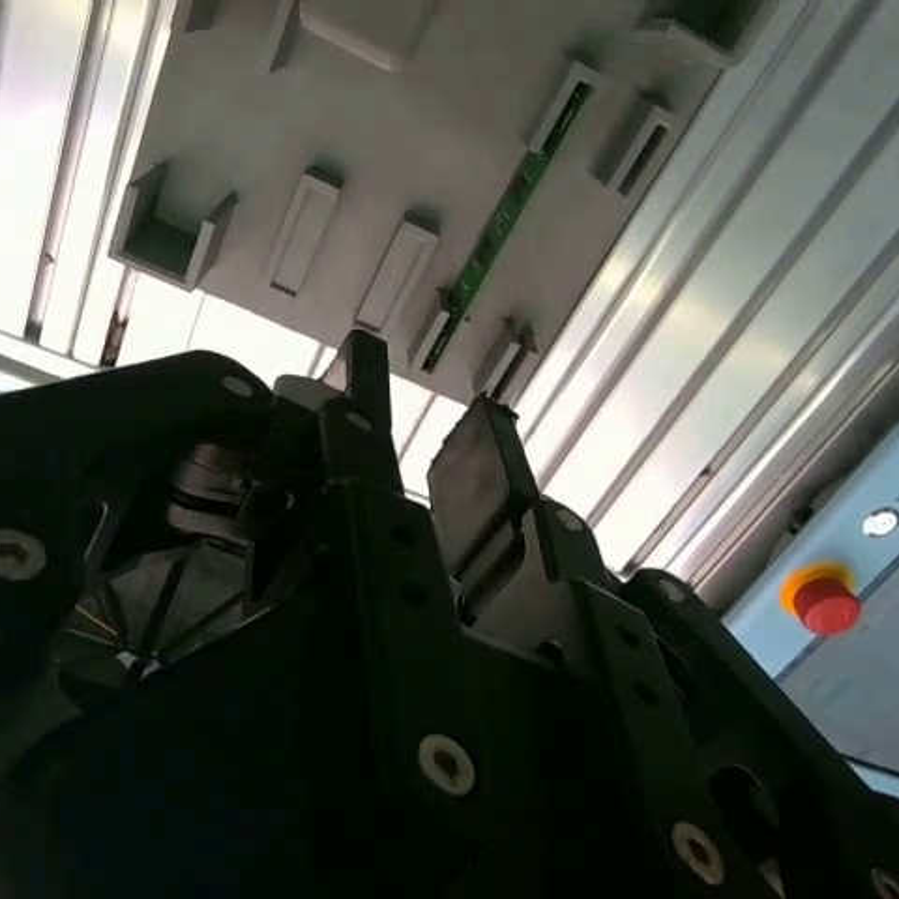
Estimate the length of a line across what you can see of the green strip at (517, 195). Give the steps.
Physical span ≈ 13.1 cm
Endpoints: (423, 362), (581, 83)
Span in pixels = √((581 − 423)² + (362 − 83)²) = 321 px
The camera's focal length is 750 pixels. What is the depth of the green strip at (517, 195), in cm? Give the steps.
Distance = focal length × physical span ÷ span in pixels = 750 × 13.1 ÷ 321 = 30.6 cm
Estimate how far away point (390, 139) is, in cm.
31.4
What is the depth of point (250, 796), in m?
0.063
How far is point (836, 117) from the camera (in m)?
0.307
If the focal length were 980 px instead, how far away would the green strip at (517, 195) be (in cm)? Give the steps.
Distance = focal length × physical span ÷ span in pixels = 980 × 13.1 ÷ 321 = 40.0 cm
